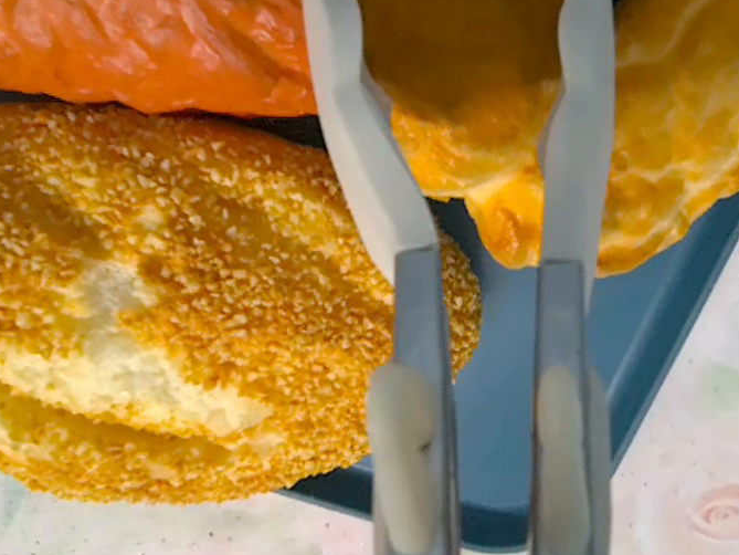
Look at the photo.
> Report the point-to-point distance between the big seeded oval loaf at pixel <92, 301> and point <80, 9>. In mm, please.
They're about 57 mm apart.
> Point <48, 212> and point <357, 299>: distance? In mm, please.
Close to 70 mm.
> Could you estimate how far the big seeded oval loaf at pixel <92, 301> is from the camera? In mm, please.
The big seeded oval loaf at pixel <92, 301> sits about 175 mm away.
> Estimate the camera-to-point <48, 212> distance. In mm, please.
Estimated at 177 mm.
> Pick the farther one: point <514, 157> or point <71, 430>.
point <71, 430>
